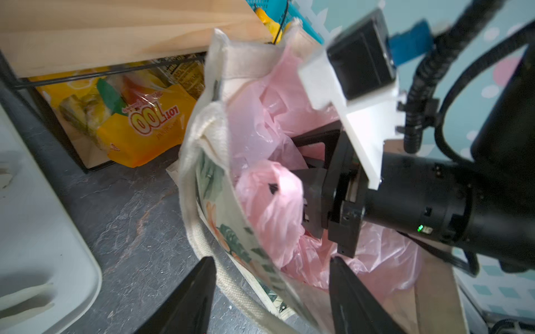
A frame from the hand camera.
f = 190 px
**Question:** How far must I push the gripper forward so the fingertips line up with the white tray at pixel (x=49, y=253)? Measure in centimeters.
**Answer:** About 9.1 cm.

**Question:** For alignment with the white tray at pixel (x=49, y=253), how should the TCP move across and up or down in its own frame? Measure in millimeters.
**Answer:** Left: 256 mm, down: 99 mm.

